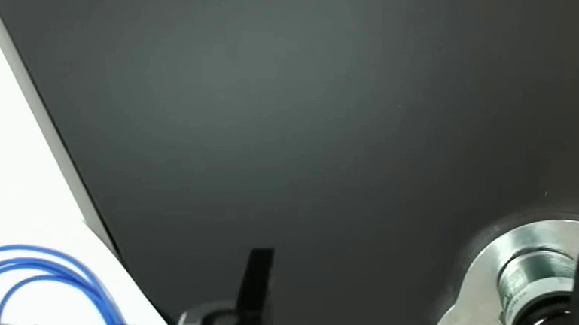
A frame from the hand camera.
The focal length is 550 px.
**Question:** I want to know how far the silver flange plate @ x=480, y=303 is from the camera. Answer in cm. Round it.
**Answer:** 42

**Question:** Looking at this photo, what's the depth of point x=71, y=56, in cm? Round it.
**Answer:** 48

**Question:** Distance from camera: which is greater, point x=306, y=173 or point x=74, y=287?
**Answer:** point x=74, y=287

